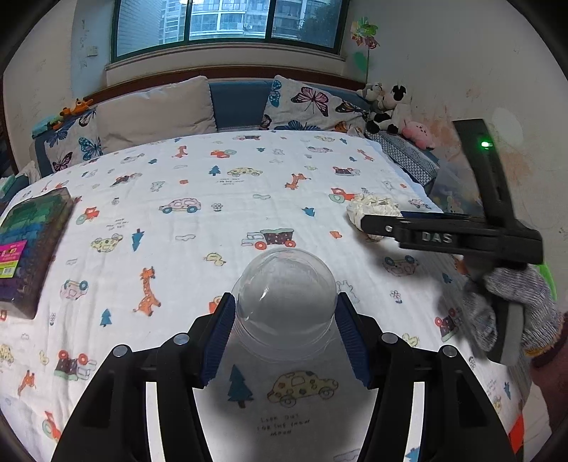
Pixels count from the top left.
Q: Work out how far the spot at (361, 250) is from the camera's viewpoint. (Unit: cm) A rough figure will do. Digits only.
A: 23
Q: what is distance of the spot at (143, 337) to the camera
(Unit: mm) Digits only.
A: 139
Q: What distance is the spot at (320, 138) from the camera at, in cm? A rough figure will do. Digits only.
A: 46
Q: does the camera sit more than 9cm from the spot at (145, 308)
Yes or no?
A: Yes.
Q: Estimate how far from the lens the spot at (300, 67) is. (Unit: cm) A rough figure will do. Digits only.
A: 141
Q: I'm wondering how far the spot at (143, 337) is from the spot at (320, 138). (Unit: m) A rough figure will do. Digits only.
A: 0.49
